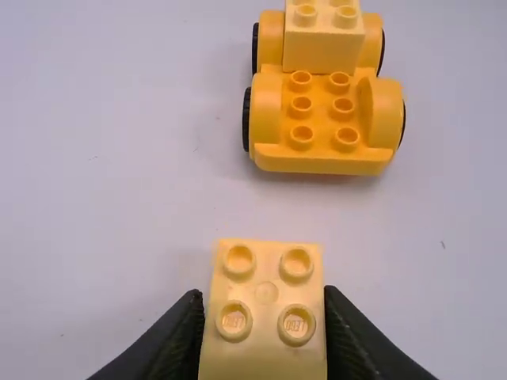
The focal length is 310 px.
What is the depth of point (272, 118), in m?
0.113
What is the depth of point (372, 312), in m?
0.102
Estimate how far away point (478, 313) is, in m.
0.101
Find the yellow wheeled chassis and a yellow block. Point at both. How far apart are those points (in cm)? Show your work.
Yellow wheeled chassis: at (321, 162), depth: about 11.3 cm
Yellow block: at (267, 293), depth: about 8.5 cm
Gap in the image plane: about 4.4 cm
Depth gap = 11.3 - 8.5 = 2.8 cm
Straight-line distance = sqrt(gap in the image plane^2 + depth gap^2) = sqrt(4.4^2 + 2.8^2) = 5.2 cm
